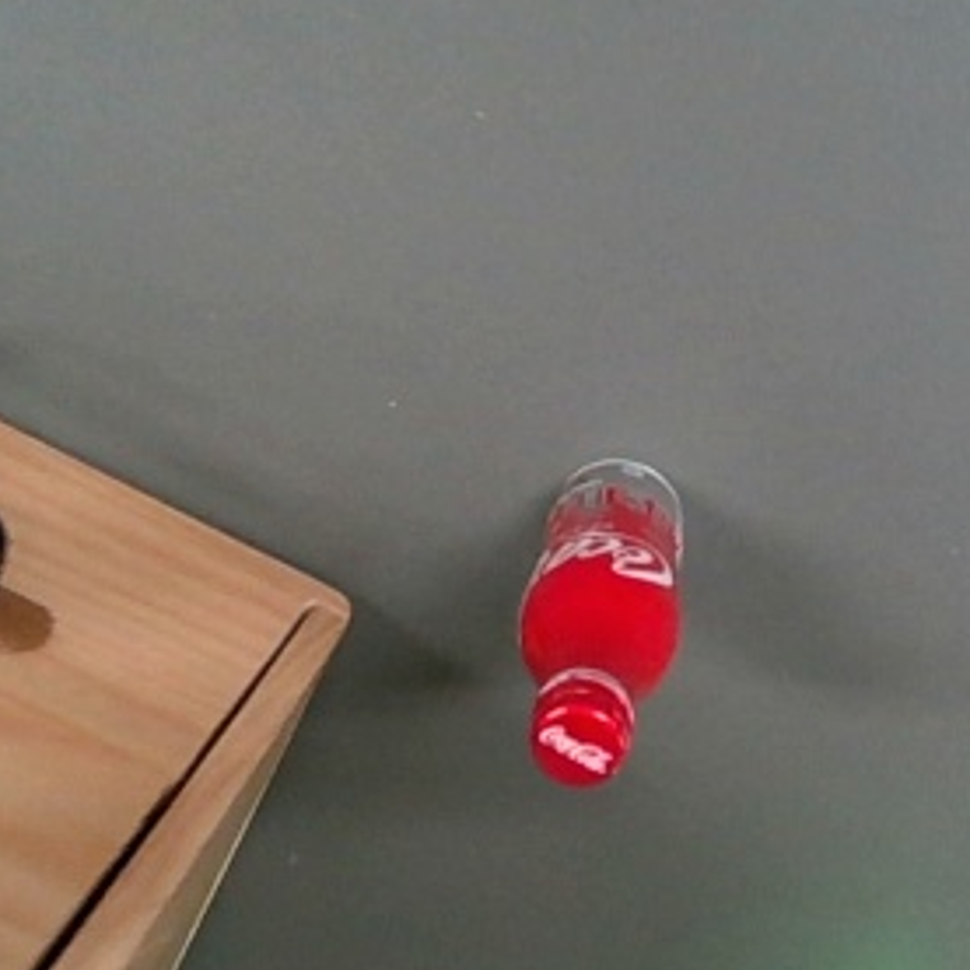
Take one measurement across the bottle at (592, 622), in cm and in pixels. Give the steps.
True size ~ 5.0 cm
Endpoints: (519, 620), (677, 626)
Apparent size = sqrt((677 - 519)**2 + (626 - 620)**2) = 158 px
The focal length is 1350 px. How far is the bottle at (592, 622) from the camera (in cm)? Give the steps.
Distance from the camera = focal length * true size / apparent size = 1350 * 5.0 / 158 = 42.7 cm
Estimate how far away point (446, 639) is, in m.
0.564
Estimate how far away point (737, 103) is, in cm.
47.7
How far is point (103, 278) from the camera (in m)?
0.507
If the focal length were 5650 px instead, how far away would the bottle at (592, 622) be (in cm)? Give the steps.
Distance from the camera = focal length * true size / apparent size = 5650 * 5.0 / 158 = 178.8 cm
